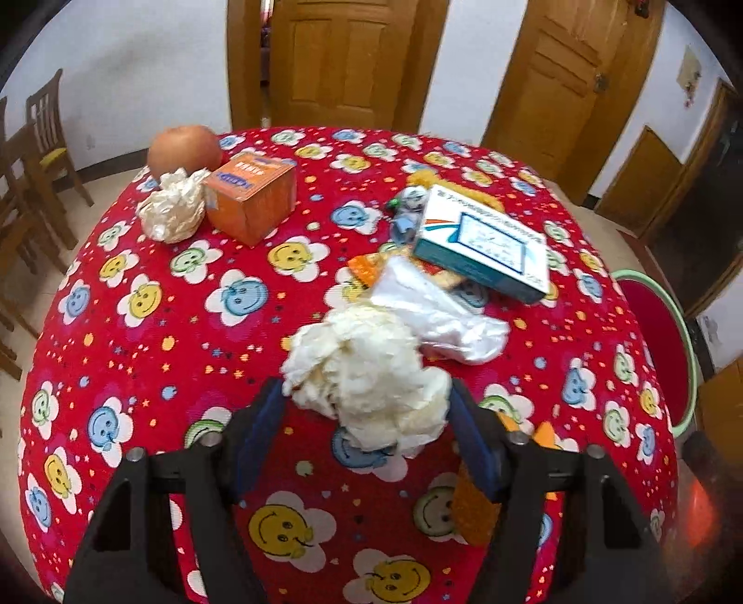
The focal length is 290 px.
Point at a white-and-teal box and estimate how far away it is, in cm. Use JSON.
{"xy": [483, 242], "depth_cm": 15.2}
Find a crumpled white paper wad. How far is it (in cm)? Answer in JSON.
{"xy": [366, 371], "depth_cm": 9.2}
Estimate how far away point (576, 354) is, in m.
0.164
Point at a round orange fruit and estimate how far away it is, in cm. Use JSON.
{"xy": [184, 146], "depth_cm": 18.1}
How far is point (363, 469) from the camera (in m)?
0.113
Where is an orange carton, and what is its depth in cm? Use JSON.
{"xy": [253, 198], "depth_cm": 15.0}
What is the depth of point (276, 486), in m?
0.104
